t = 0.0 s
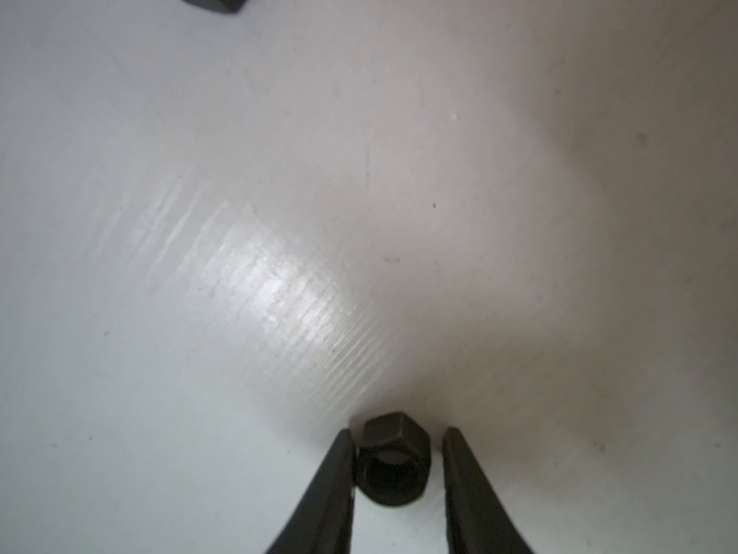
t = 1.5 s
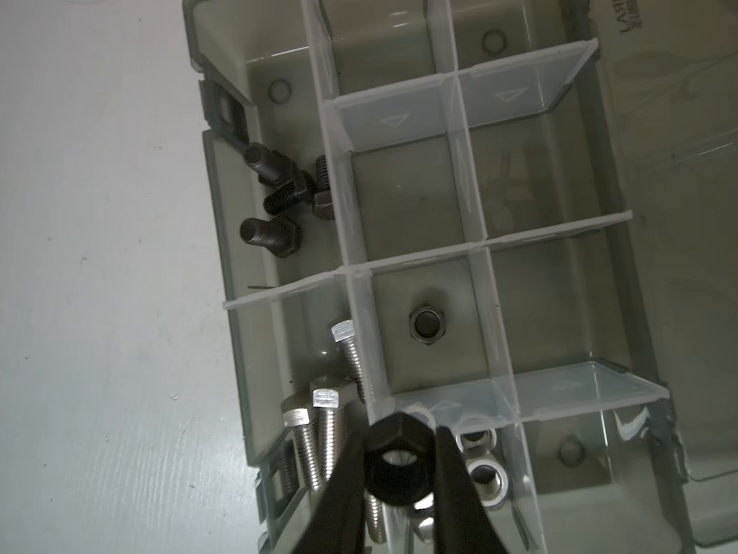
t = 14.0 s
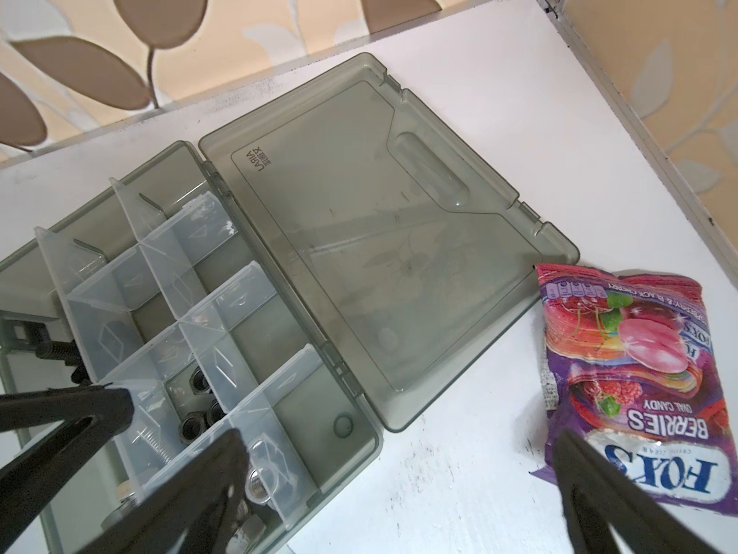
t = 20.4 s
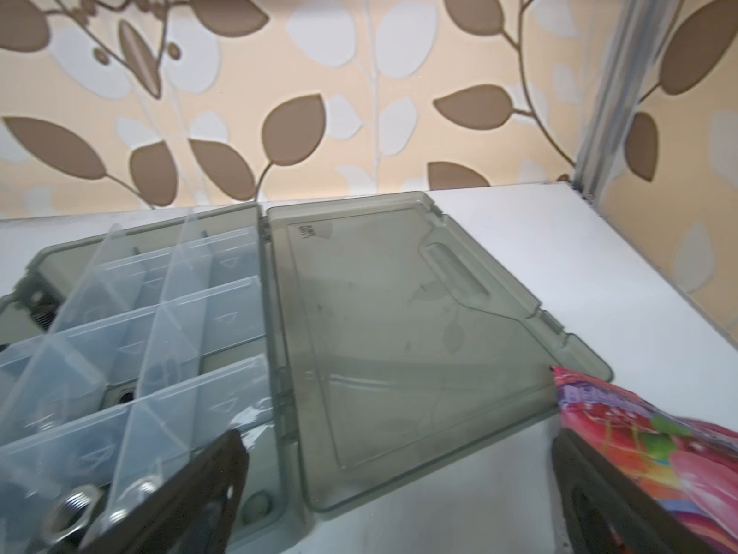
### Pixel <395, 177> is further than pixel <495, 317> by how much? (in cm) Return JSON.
{"estimate_cm": 22.2}

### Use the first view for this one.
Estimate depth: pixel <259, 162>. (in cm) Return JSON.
{"estimate_cm": 8.2}

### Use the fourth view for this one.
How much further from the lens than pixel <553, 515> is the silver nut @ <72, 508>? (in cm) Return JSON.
{"estimate_cm": 3.4}

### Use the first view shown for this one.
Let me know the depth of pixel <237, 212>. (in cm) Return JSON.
{"estimate_cm": 8.5}

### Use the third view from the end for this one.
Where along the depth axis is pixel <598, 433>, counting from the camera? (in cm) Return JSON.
{"estimate_cm": 17.2}

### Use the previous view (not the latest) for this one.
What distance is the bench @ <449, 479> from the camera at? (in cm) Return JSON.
{"estimate_cm": 22.4}

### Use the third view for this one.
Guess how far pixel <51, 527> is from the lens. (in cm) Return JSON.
{"estimate_cm": 21.9}

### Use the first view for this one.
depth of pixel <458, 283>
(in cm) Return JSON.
{"estimate_cm": 8.4}

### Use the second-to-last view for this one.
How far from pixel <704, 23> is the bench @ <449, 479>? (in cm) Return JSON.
{"estimate_cm": 42.7}

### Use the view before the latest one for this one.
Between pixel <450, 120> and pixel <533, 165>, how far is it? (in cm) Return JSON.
{"estimate_cm": 9.4}

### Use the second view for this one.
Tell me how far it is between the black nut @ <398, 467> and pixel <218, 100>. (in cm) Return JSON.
{"estimate_cm": 18.3}

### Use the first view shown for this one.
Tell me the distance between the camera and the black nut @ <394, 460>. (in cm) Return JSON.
{"estimate_cm": 9.3}

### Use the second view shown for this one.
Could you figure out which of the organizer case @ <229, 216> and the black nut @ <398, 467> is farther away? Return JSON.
{"estimate": "organizer case"}

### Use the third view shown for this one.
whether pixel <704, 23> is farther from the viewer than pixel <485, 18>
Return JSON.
{"estimate": false}

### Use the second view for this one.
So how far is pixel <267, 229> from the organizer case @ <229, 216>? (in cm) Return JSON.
{"estimate_cm": 1.9}

